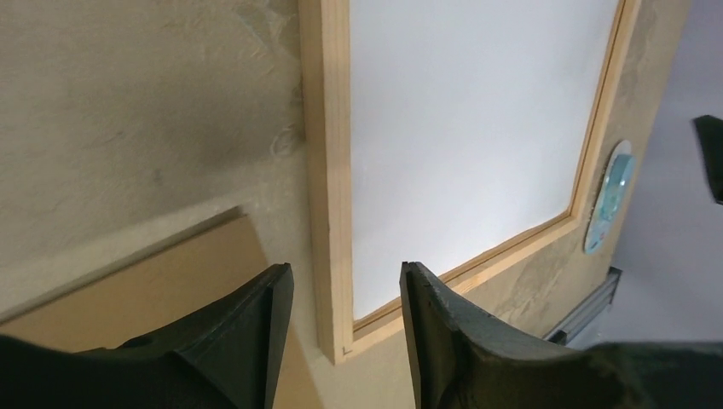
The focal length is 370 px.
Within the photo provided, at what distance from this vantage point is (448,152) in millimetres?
264

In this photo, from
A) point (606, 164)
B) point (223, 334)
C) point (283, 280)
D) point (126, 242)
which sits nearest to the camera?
point (223, 334)

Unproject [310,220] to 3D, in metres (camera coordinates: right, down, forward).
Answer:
(-0.032, 0.007, 0.208)

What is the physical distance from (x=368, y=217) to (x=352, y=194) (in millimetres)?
23

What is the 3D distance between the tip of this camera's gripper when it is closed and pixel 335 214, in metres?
0.052

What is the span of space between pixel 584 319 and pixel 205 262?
670 mm

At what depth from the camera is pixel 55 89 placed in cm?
12.4

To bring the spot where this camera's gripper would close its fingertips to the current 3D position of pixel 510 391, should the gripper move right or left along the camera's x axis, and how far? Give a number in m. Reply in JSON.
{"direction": "right", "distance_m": 0.026}

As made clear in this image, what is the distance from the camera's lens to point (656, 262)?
612mm

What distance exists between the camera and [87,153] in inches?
5.33

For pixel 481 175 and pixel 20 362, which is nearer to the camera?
pixel 20 362

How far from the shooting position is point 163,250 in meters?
0.164

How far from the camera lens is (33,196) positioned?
13.0cm

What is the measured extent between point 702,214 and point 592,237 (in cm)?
17.9

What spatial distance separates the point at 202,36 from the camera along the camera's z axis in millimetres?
145

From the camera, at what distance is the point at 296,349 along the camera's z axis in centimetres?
23.3

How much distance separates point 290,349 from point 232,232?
9.4cm

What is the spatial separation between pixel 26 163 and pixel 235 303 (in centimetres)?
9.8

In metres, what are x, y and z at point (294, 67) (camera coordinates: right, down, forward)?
(-0.034, -0.066, 0.173)

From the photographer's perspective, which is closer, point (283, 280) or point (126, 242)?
point (283, 280)

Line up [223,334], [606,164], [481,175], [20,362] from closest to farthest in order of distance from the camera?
[20,362]
[223,334]
[481,175]
[606,164]

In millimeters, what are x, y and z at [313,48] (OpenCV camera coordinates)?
(-24, -71, 164)

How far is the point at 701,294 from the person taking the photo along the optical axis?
1.885 ft

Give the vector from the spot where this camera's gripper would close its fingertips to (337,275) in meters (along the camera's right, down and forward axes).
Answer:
(-0.009, 0.014, 0.063)

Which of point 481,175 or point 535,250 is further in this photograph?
point 535,250

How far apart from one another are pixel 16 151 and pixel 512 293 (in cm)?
42.8

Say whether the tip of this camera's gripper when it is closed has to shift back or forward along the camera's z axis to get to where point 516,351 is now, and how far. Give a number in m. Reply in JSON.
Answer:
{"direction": "back", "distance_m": 0.088}
